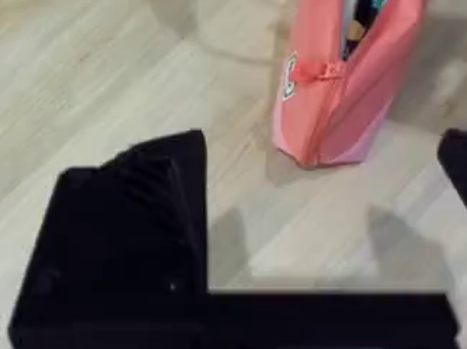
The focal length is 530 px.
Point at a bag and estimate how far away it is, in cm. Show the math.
Location: (341, 80)
Edge pixels: (296, 13), (412, 47)
Apparent size = √((412 − 296)² + (47 − 13)²) = 121 px
True size ≈ 9.0 cm
Depth = focal length × true size ÷ apparent size = 530 × 9.0 ÷ 121 = 39.4 cm
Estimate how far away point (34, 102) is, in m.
0.484
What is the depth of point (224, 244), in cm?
41.8
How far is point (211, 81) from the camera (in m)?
0.471
